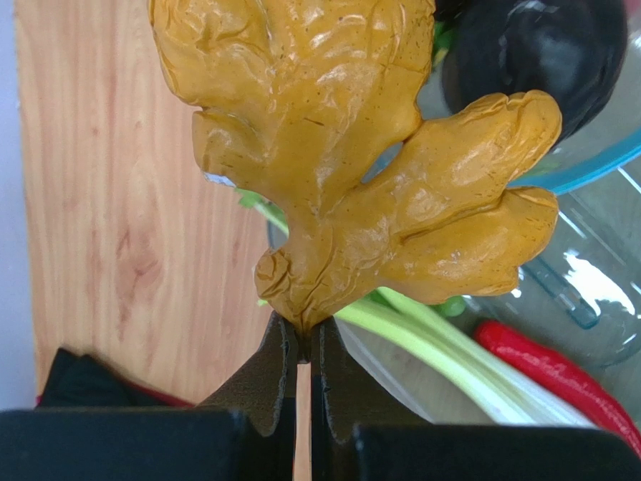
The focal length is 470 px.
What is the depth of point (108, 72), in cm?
42.3
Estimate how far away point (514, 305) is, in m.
0.357
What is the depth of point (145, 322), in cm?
49.2
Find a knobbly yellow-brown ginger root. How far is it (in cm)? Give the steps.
Pixel: (349, 162)
Edge pixels: (199, 166), (531, 166)
Size in pixels = 531 − 199 = 332 px
Actual size ≈ 8.4 cm
Depth = focal length × actual size / size in pixels = 470 × 8.4 / 332 = 11.9 cm
